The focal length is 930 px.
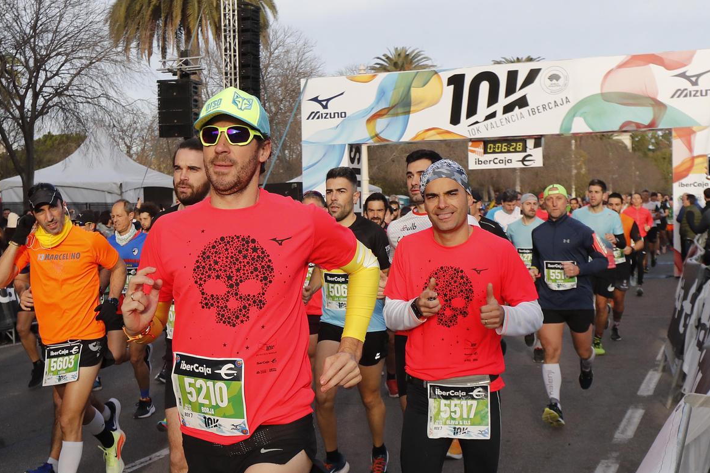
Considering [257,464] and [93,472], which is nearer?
[257,464]

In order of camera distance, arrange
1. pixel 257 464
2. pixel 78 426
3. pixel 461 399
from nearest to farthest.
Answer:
pixel 257 464
pixel 461 399
pixel 78 426

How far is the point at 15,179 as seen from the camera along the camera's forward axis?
30.6 m

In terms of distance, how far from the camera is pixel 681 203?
69.5 feet

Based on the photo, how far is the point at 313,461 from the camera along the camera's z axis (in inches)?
129

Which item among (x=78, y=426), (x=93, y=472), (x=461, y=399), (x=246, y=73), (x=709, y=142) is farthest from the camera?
(x=709, y=142)

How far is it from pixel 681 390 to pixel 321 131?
1697 cm

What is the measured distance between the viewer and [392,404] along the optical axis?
9.33 meters

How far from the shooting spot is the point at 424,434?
438cm

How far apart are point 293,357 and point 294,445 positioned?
31cm

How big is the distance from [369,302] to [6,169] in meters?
35.1

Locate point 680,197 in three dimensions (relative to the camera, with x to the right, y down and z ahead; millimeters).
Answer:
(7208, -855, 21352)

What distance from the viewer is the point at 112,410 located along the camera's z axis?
6.68 meters

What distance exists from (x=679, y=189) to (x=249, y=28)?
11.1 metres

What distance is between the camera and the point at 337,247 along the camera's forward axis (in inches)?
140

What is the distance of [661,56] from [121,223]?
15163 millimetres

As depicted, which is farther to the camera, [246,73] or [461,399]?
[246,73]

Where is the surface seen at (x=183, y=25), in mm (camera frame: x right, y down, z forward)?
(-5544, -6818, 29740)

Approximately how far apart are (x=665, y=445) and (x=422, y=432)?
132cm

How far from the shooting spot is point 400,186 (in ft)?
180

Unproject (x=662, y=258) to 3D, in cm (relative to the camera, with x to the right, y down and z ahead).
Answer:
(1107, 83, 3463)

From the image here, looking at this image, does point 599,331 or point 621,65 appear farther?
point 621,65

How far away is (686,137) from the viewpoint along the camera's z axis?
21947mm
